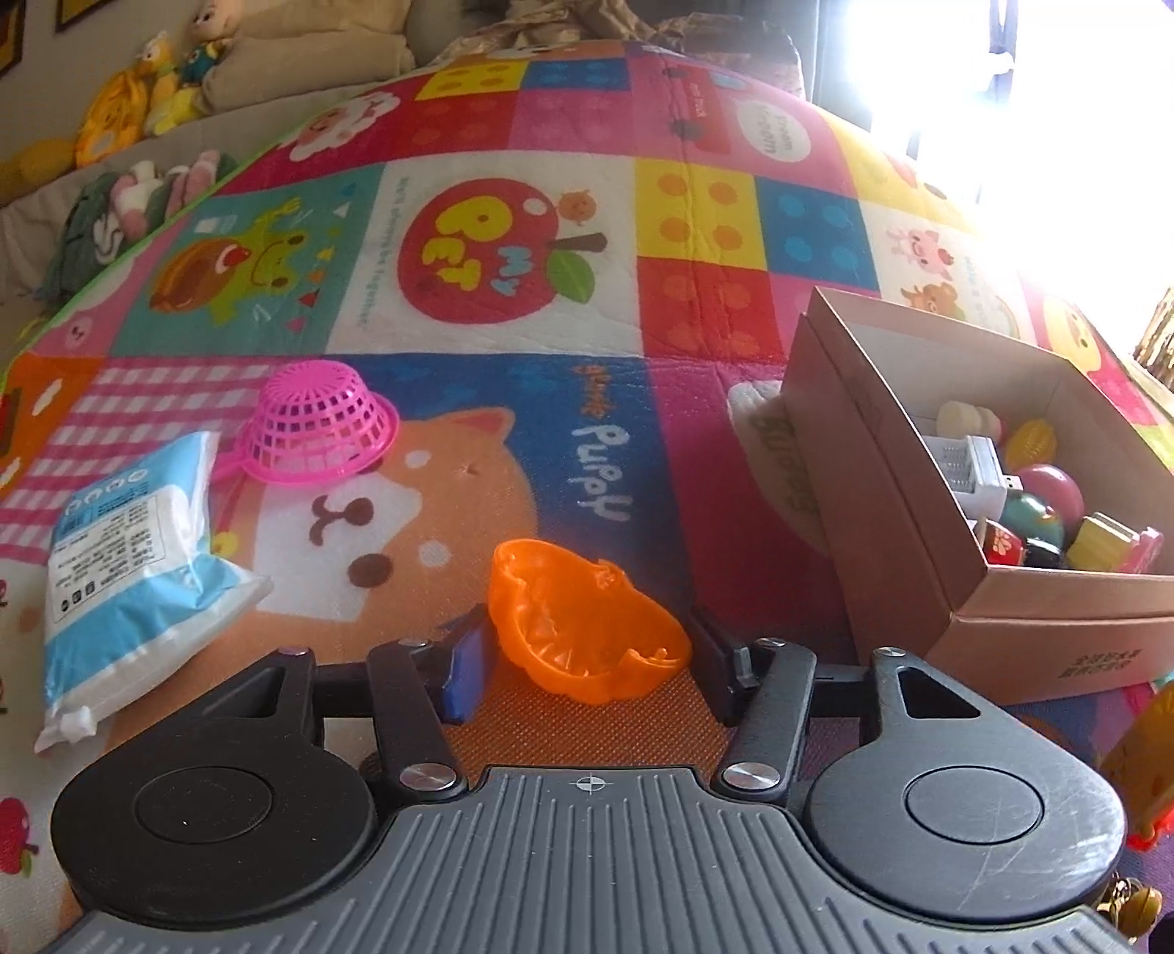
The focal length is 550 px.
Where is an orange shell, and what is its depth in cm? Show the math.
Pixel: (587, 630)
Edges: (487, 597), (689, 664)
Size in pixels = sqrt((689 - 487)^2 + (664 - 597)^2) = 213 px
Physical size ≈ 5.3 cm
Distance = focal length * physical size / size in pixels = 550 * 5.3 / 213 = 13.7 cm
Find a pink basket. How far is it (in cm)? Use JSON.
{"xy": [318, 425], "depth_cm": 21.2}
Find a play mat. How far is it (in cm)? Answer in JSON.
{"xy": [513, 309], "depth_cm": 33.7}
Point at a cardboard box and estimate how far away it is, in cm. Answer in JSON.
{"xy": [910, 557], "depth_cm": 14.1}
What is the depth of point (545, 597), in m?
0.141
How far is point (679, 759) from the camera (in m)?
0.138
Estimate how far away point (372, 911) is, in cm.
3.7
